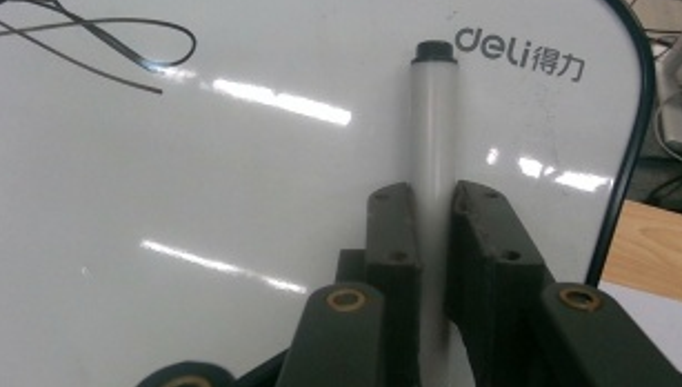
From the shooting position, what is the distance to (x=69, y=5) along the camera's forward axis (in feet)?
0.44

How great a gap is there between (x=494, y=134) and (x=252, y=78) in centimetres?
6.5

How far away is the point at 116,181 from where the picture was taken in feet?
0.46

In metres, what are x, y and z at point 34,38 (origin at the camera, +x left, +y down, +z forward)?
(0.080, -0.041, 0.136)

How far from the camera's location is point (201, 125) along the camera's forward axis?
0.14 m

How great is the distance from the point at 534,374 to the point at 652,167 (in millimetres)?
1578

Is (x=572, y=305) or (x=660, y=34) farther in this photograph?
(x=660, y=34)

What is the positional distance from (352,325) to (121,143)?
10.1cm

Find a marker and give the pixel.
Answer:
[429, 152]

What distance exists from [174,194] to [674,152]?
5.465ft

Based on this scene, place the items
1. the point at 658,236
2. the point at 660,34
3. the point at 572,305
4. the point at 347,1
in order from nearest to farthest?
the point at 572,305
the point at 347,1
the point at 658,236
the point at 660,34

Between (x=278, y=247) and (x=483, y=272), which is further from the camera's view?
(x=278, y=247)

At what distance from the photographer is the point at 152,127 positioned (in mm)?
137

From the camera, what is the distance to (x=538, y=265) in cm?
7.3

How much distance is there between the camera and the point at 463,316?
0.283 ft

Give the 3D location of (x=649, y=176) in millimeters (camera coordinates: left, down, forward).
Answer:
(-913, -49, 1337)

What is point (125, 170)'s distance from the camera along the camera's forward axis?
0.457 feet

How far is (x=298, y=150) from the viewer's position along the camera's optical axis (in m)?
0.13
